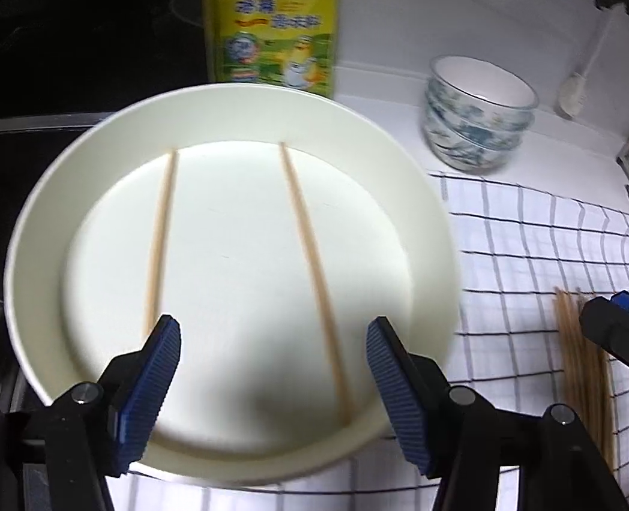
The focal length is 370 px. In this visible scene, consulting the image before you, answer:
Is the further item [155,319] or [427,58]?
[427,58]

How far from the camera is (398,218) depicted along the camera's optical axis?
0.286 meters

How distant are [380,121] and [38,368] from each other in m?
0.404

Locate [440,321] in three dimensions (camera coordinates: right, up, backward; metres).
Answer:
(0.077, -0.040, -0.214)

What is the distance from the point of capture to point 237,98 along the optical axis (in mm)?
286

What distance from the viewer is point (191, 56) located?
0.979ft

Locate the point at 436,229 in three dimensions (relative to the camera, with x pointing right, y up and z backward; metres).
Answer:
(0.084, 0.017, -0.242)

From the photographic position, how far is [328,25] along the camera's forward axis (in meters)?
0.336

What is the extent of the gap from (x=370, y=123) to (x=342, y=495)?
269mm

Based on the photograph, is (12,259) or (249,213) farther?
(249,213)

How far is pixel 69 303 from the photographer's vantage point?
0.720 feet

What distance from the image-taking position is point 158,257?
25.0 centimetres

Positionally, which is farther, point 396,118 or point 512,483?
point 396,118

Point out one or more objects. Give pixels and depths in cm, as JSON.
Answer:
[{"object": "yellow seasoning pouch", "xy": [275, 25], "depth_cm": 32.9}, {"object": "white plate", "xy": [35, 247], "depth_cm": 19.7}]

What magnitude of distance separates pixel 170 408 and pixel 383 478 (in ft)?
0.485

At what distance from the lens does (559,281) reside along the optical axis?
32.0cm

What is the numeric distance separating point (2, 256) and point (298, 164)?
27.5cm

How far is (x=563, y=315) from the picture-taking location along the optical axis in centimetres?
29.9
